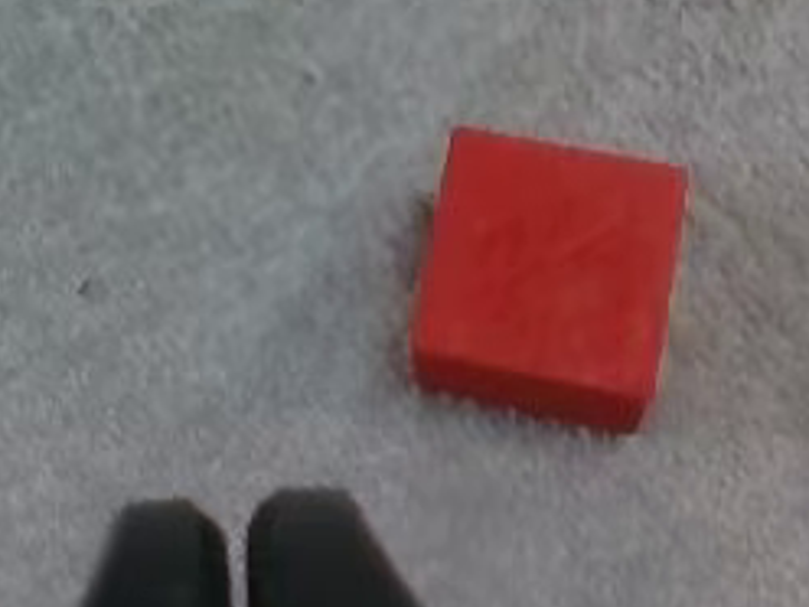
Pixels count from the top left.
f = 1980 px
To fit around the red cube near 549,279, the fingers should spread 4.0 cm.
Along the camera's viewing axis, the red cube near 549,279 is 32.4 cm out.
